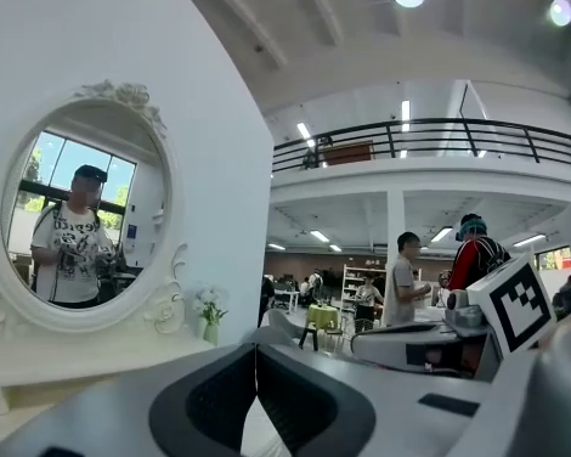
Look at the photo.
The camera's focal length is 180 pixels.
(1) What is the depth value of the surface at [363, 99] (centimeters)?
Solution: ~377.3 cm
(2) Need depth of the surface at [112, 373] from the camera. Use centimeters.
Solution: ~21.4 cm
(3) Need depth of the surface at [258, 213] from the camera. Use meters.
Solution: ~1.055 m
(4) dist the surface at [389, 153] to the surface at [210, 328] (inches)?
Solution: ~137.5 in
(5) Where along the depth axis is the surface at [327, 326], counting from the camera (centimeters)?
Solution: ~351.1 cm
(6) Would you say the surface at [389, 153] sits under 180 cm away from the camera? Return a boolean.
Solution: false
